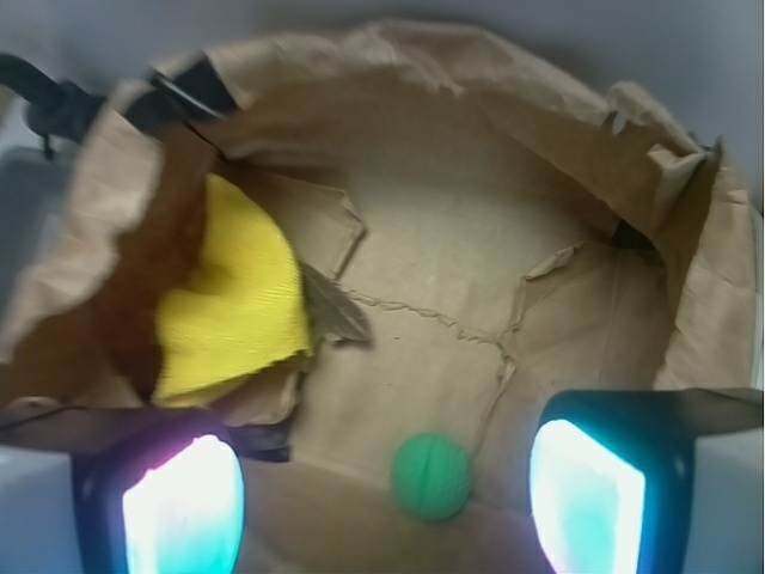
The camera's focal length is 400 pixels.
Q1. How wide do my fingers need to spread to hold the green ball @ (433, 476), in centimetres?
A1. 3.8cm or so.

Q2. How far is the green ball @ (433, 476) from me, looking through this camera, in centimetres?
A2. Depth: 18.0cm.

